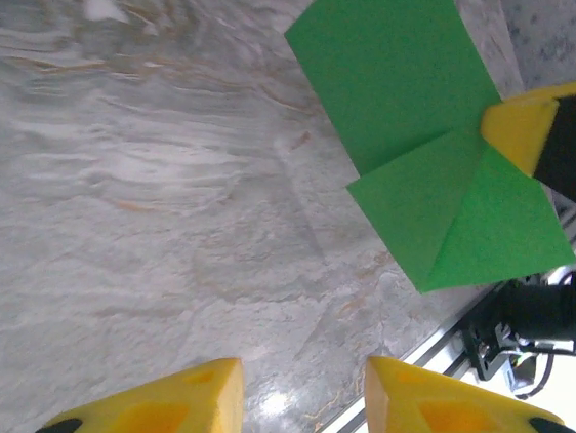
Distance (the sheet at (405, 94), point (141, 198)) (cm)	15.6
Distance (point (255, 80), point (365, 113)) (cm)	9.2
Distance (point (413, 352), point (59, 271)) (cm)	28.3
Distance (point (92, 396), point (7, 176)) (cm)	11.2
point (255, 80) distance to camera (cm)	28.8
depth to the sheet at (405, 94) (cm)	22.0
